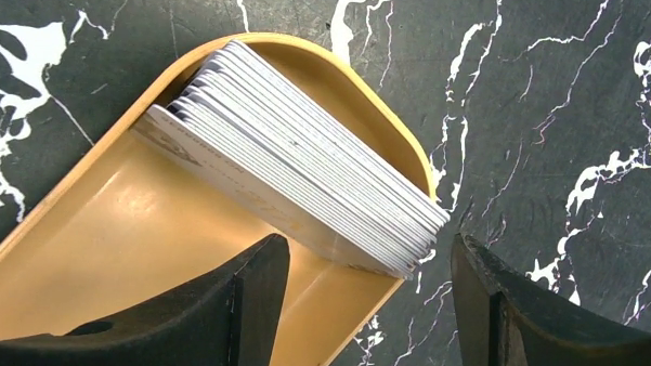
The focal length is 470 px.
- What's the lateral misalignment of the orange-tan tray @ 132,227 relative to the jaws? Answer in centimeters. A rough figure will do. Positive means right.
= -8
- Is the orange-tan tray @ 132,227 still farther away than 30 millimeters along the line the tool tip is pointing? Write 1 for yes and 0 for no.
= 0
